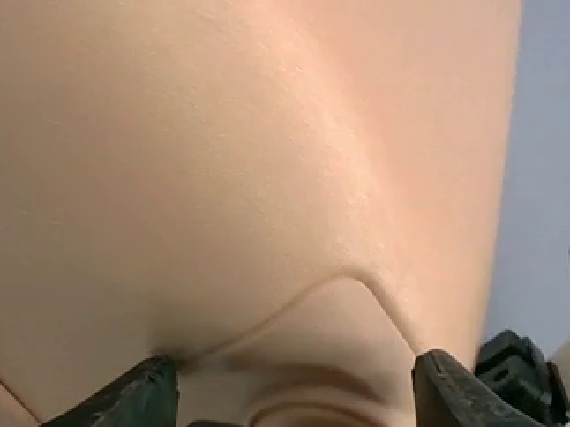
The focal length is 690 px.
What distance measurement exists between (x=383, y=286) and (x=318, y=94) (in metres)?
0.043

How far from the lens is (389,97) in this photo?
0.173 meters

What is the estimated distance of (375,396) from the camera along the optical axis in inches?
6.18

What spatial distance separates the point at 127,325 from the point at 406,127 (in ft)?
0.274

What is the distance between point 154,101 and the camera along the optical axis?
0.133 metres

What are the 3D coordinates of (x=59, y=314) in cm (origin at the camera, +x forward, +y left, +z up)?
(16.0, 5.2, -2.4)

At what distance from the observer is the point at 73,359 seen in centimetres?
16.8

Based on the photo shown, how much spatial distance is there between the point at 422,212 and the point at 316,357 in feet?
0.152

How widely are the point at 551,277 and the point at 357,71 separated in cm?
69.5

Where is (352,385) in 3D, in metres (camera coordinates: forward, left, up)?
(0.156, -0.016, -0.040)

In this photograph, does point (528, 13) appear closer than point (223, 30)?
No

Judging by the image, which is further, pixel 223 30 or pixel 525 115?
pixel 525 115

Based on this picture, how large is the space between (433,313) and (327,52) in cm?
6.5

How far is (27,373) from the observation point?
0.570 feet

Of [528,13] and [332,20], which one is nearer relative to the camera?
[332,20]

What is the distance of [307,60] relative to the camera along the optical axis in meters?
0.144

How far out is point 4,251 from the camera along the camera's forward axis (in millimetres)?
153

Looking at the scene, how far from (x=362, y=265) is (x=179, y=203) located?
41 mm

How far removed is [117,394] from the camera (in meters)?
0.116

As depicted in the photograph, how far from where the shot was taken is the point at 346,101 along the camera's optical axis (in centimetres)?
15.2

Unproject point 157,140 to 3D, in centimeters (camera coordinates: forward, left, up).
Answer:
(13.6, 2.4, 1.4)
